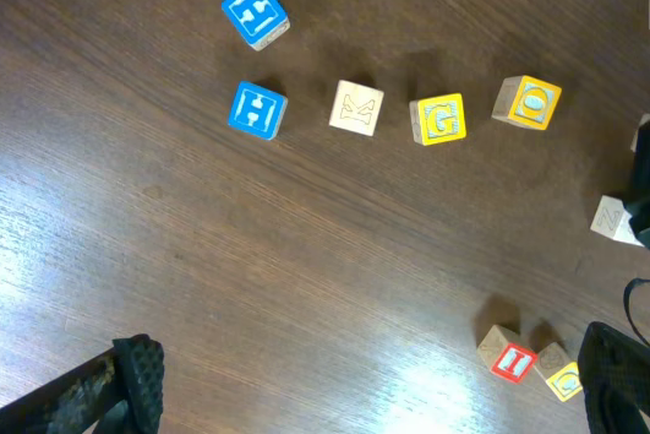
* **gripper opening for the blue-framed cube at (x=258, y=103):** 1.3 inches
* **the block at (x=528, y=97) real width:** 1.6 inches
